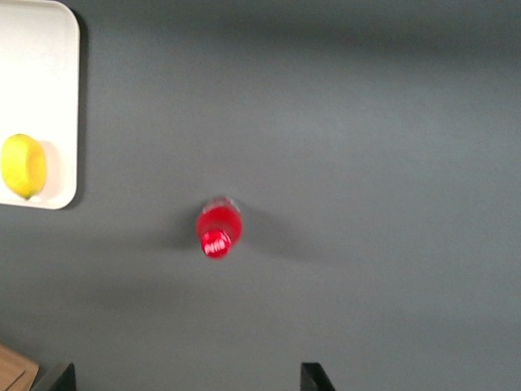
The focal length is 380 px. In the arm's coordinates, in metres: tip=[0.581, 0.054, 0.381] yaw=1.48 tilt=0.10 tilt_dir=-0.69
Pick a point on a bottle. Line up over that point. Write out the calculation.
Bottle: at (219, 223)
Going straight down, the gripper lands at: (210, 250)
Offset right in the picture ≈ 0.008 m
Offset up in the picture ≈ 0.019 m
Picture right, in the arm's axes = (cos(yaw), sin(yaw)) = (cos(1.48), sin(1.48)) = (0.091, 0.996)
Picture up, in the arm's axes = (-sin(yaw), cos(yaw)) = (-0.996, 0.091)
Move = offset right · picture right + offset up · picture up = 0.008 · (0.091, 0.996) + 0.019 · (-0.996, 0.091) = (-0.018, 0.010) m
Target = tip + move = (0.581, 0.054) + (-0.018, 0.010) = (0.563, 0.064) m
Distance to move = √((-0.018)² + 0.010²) = 0.021 m
Already lined up (within 0.02 m)? 0.021 ≥ 0.02, so no
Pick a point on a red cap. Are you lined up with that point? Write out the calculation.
Red cap: at (215, 242)
Going straight down, the gripper lands at: (210, 250)
Offset right in the picture ≈ 0.005 m
Offset up in the picture ≈ 0.007 m
Picture right, in the arm's axes = (cos(yaw), sin(yaw)) = (cos(1.48), sin(1.48)) = (0.091, 0.996)
Picture up, in the arm's axes = (-sin(yaw), cos(yaw)) = (-0.996, 0.091)
Move = offset right · picture right + offset up · picture up = 0.005 · (0.091, 0.996) + 0.007 · (-0.996, 0.091) = (-0.007, 0.006) m
Target = tip + move = (0.581, 0.054) + (-0.007, 0.006) = (0.574, 0.060) m
Distance to move = √((-0.007)² + 0.006²) = 0.009 m
Lined up (within 0.02 m)? 0.009 < 0.02, so yes
